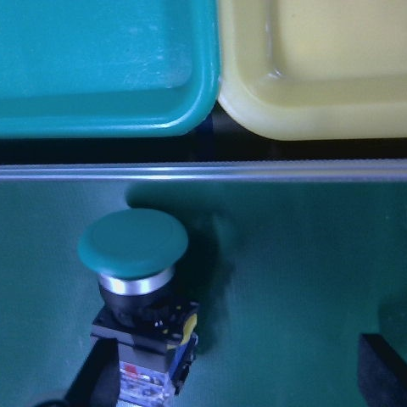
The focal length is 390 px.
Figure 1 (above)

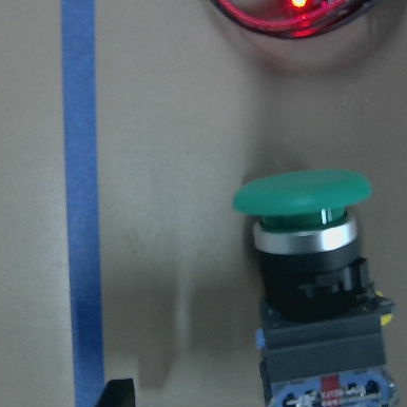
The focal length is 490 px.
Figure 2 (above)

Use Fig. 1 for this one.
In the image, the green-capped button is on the left.
